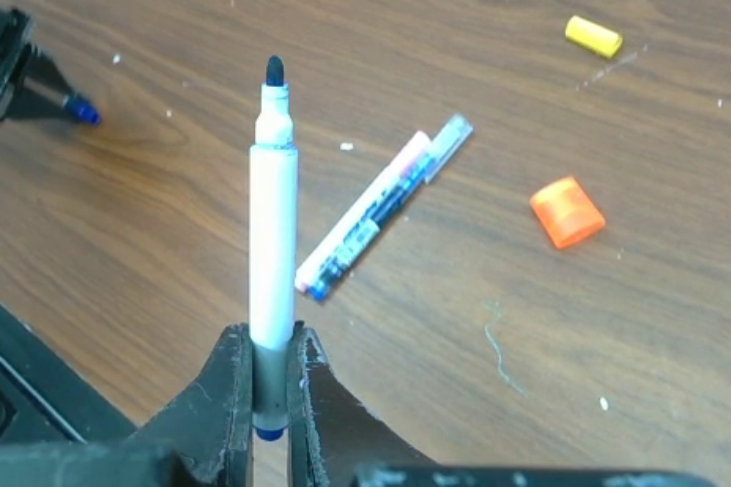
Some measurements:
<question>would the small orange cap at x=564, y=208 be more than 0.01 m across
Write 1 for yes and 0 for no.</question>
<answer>1</answer>
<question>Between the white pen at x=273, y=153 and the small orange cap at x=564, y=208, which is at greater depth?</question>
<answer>the small orange cap</answer>
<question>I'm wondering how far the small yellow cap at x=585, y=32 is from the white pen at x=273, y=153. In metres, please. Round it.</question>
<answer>0.33 m</answer>
